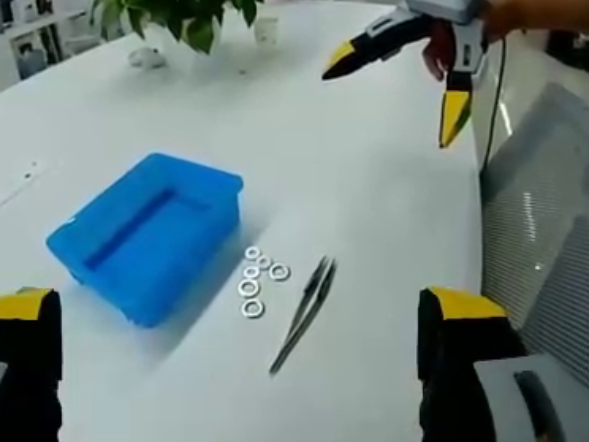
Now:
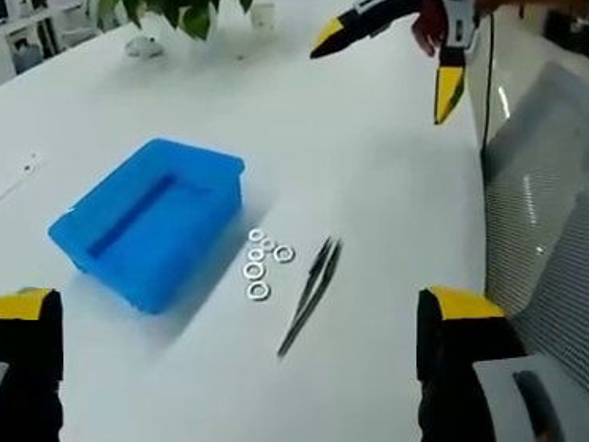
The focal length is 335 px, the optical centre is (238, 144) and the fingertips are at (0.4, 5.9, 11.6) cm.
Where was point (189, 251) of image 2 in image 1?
[186, 265]
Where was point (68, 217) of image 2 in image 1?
[67, 228]
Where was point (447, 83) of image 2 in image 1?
[453, 106]
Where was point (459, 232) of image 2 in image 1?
[457, 251]
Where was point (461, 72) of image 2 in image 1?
[467, 96]
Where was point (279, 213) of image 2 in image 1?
[276, 230]
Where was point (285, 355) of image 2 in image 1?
[278, 371]
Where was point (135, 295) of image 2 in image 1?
[131, 308]
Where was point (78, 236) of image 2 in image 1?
[76, 248]
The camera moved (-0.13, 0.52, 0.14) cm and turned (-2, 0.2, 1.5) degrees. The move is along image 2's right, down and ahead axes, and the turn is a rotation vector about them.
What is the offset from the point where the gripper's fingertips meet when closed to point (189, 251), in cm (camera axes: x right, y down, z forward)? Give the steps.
In image 1: (186, 265)
Lens distortion: small
Without the rotation = (186, 265) rotated by (2, -0.2, -1.5) degrees = (188, 253)
Disparity in y = 253 - 251 = 2 px, too small to triangulate
Estimated depth ~ 27.1 cm
Right of the camera ~ -4.2 cm
Down from the camera ~ 9.0 cm
From the fingertips = (right, down, depth) - fingertips = (-4.2, 9.0, 27.1) - (0.4, 5.9, 11.6) = (-4.6, 3.1, 15.5) cm
Between the fingers? no
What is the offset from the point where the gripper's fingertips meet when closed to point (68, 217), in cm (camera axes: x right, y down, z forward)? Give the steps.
In image 1: (67, 228)
Lens distortion: too large to triangulate
Estimated depth ~ 28.2 cm
Right of the camera ~ -16.0 cm
Down from the camera ~ 6.9 cm
From the fingertips = (right, down, depth) - fingertips = (-16.0, 6.9, 28.2) - (0.4, 5.9, 11.6) = (-16.4, 1.0, 16.6) cm
Between the fingers? no
